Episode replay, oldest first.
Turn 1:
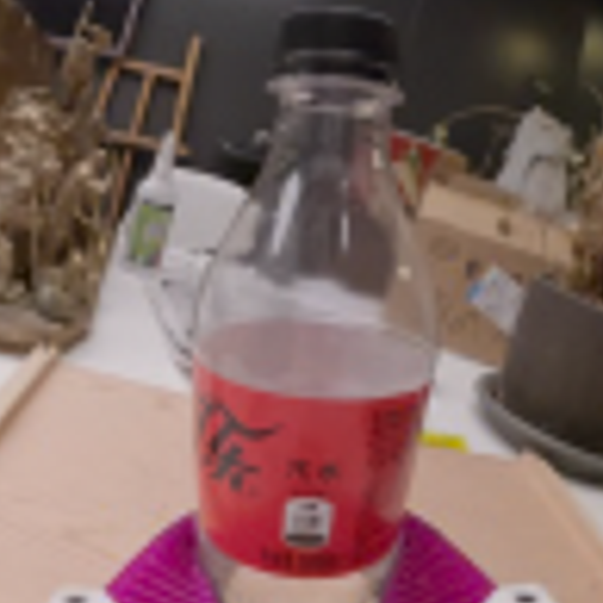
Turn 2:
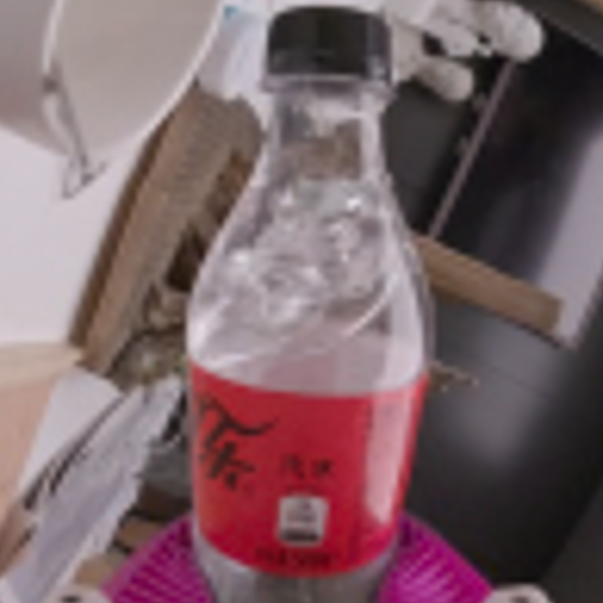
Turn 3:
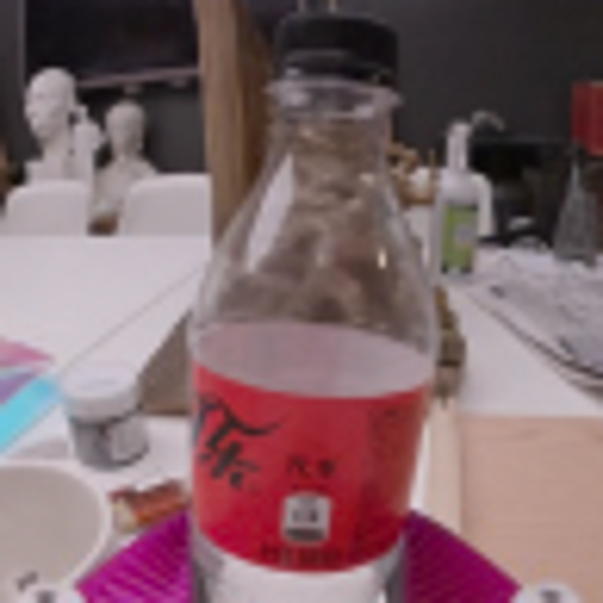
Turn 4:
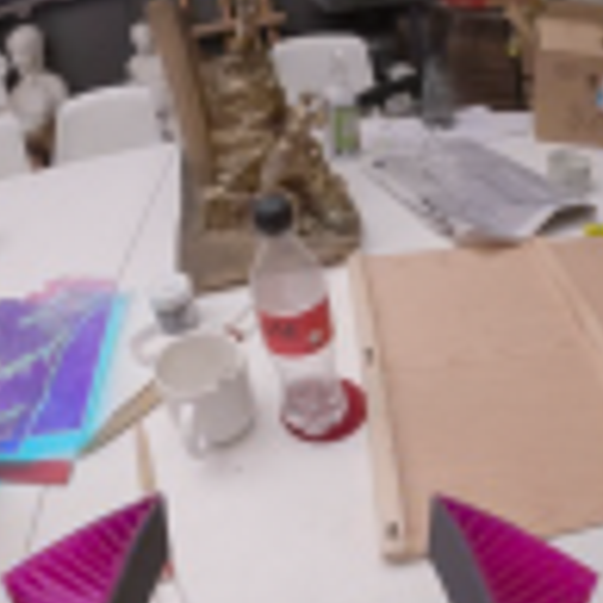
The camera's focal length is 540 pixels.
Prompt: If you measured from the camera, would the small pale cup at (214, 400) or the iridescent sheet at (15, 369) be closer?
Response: the small pale cup

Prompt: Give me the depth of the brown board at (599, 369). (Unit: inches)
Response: 21.0 inches

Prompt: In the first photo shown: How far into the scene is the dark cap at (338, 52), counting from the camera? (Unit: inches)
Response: 3.7 inches

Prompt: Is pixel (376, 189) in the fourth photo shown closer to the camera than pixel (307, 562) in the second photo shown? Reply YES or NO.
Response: NO

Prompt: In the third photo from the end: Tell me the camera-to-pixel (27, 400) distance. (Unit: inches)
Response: 14.4 inches

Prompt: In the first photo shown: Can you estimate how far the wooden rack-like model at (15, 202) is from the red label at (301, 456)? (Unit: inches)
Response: 20.6 inches

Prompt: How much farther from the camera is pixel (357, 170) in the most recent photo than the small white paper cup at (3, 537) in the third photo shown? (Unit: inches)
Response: 32.1 inches

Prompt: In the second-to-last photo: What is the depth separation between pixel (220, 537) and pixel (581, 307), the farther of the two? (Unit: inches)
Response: 20.3 inches

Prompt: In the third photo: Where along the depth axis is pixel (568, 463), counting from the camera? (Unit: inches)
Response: 13.3 inches

